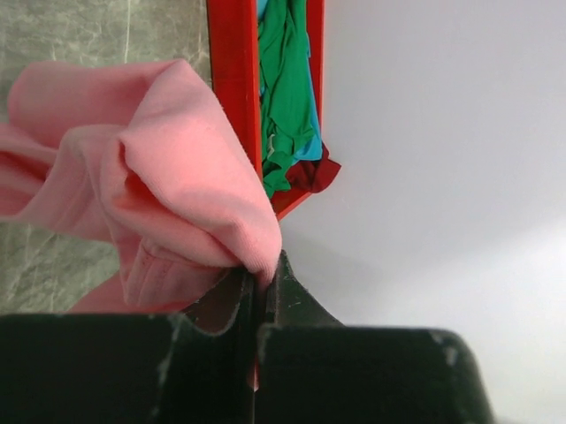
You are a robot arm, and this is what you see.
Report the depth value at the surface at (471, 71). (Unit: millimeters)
593

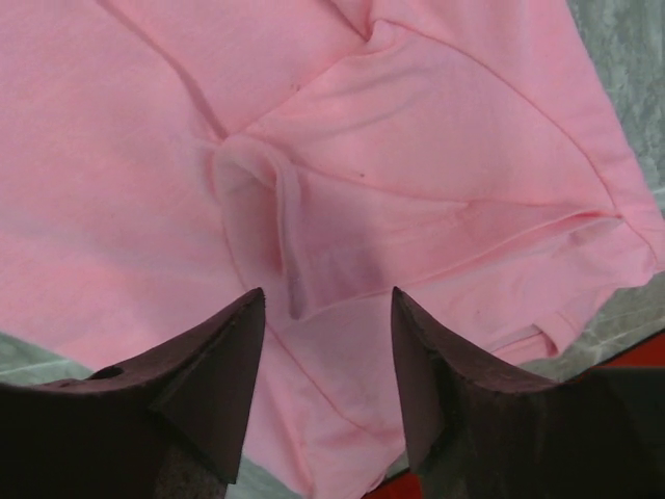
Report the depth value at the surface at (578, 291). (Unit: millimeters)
233

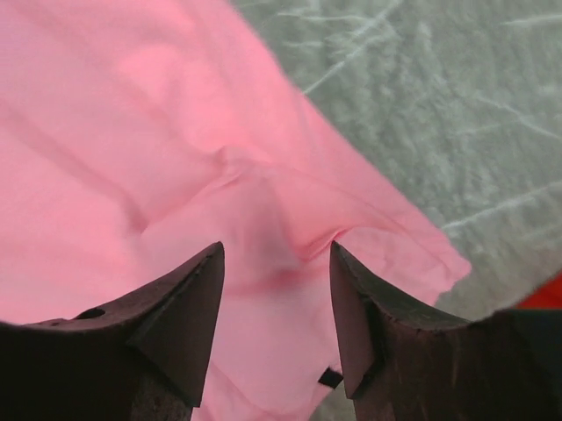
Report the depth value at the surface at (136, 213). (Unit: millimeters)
205

